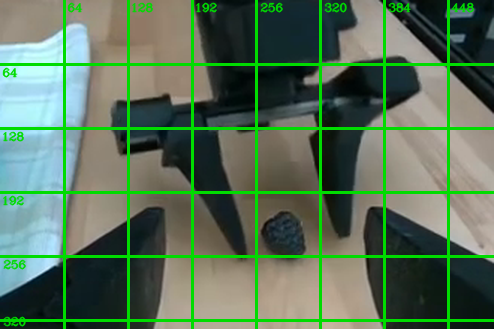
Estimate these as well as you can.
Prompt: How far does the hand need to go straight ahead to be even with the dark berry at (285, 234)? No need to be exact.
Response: About 0.15 m along the axis.

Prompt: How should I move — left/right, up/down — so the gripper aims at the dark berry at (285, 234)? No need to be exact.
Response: I'd say 0.02 m right and 0.09 m down.

